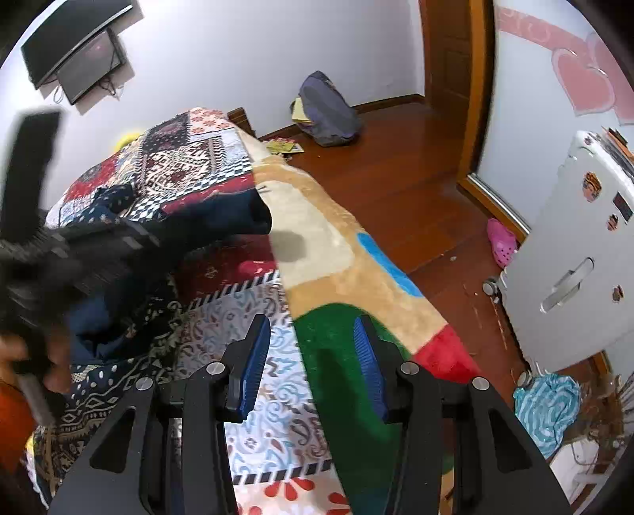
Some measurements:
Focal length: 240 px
[request] How much deeper does the wooden floor near (416,190) sit in the image than the pink shoe near (501,241)?
(A) 141mm
(B) 283mm
[reply] B
[request] How much deeper does the plush blanket near (329,246) sit in the image than the spot at (201,343)?
(A) 74mm
(B) 11mm
(C) 39mm
(D) 21mm
[reply] A
[request] How much deeper does the grey bag near (329,111) sit in the image than the bedcover near (270,416)?
(A) 1060mm
(B) 749mm
[reply] A
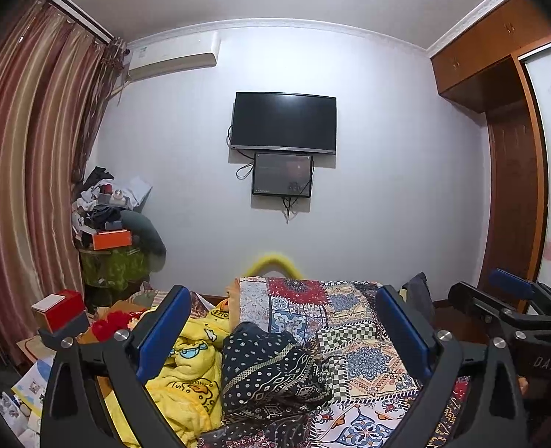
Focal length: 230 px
[request] How much deeper does the bed near (356,340) sit in the image than the navy patterned garment near (268,373)?
(A) 128mm
(B) 60mm
(C) 87mm
(D) 186mm
[reply] D
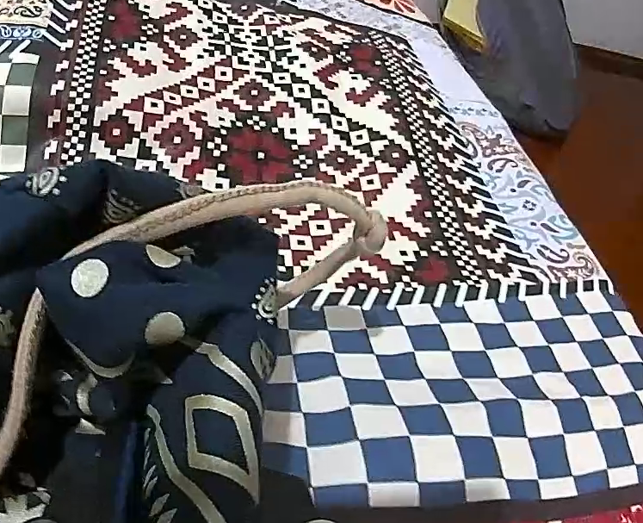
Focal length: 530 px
[request] How much deeper does the bedspread near (237,78) sit in the image than the spot at (433,368)?
(A) 101mm
(B) 211mm
(C) 439mm
(D) 913mm
[reply] A
